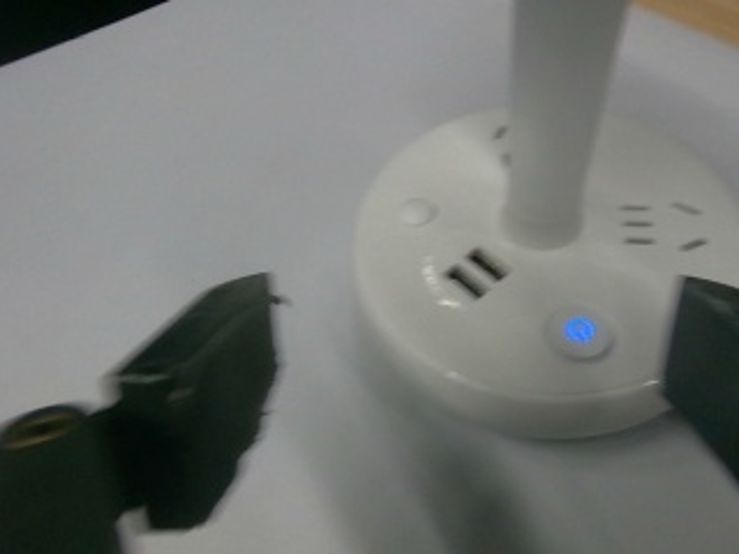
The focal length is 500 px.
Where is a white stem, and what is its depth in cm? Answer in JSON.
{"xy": [564, 28], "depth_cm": 9.4}
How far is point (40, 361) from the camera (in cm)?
17.6
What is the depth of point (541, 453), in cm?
14.0
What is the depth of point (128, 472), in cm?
6.1
